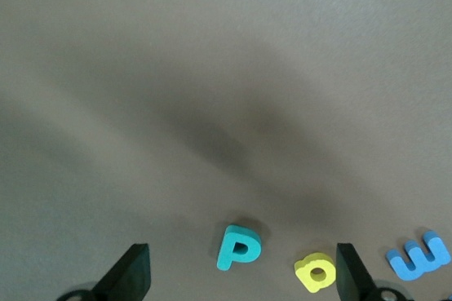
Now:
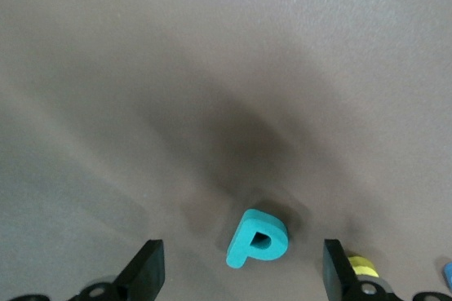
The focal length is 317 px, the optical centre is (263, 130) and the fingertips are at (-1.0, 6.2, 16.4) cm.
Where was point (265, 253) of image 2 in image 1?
[244, 257]
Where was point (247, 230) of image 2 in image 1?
[229, 241]
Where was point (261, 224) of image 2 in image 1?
[239, 236]
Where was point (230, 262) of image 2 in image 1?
[220, 266]
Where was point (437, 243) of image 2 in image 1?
[380, 236]
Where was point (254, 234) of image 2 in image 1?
[235, 244]
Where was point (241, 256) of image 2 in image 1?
[228, 261]
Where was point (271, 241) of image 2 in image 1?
[248, 248]
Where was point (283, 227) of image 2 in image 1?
[256, 237]
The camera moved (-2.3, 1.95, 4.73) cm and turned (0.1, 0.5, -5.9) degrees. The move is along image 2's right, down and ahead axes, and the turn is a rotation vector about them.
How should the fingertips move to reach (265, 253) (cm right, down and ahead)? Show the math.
In image 1: (244, 257)
Lens distortion: small
Corrected for the turn = (244, 257) rotated by (-0.1, -0.5, 5.9) degrees = (228, 255)
Shift in x = 228 - 265 = -37 px
Pixels from centre = 228 - 263 = -35 px
Depth = (focal length * move right - pixels from centre * move ahead) / shift = (317 * (-2.3) - (-35) * 4.73) / (-37) = (-729.1 - (-165.55)) / (-37) = -563.55 / (-37) = 15.2 cm
Right of the camera = (x - centre x) * depth / focal length = (265 - 263) * 15.2 / 317 = 0.1 cm
Down from the camera = (y - centre y) * depth / focal length = (253 - 130) * 15.2 / 317 = 5.9 cm
Offset = (right, down, depth) - fingertips = (0.1, 5.9, 15.2) - (-1.0, 6.2, 16.4) = (1.1, -0.3, -1.2) cm
Would the fingertips close on that exact spot? yes
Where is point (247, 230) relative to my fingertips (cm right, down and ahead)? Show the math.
In image 1: (229, 241)
Lens distortion: small
Corrected for the turn = (229, 241) rotated by (-0.1, -0.5, 5.9) degrees = (215, 238)
Shift in x = 215 - 247 = -32 px
Pixels from centre = 215 - 263 = -48 px
Depth = (focal length * move right - pixels from centre * move ahead) / shift = (317 * (-2.3) - (-48) * 4.73) / (-32) = (-729.1 - (-227.04)) / (-32) = -502.06 / (-32) = 15.7 cm
Right of the camera = (x - centre x) * depth / focal length = (247 - 263) * 15.7 / 317 = -0.8 cm
Down from the camera = (y - centre y) * depth / focal length = (230 - 130) * 15.7 / 317 = 5.0 cm
Offset = (right, down, depth) - fingertips = (-0.8, 5.0, 15.7) - (-1.0, 6.2, 16.4) = (0.2, -1.2, -0.7) cm
Would the fingertips close on that exact spot? maybe
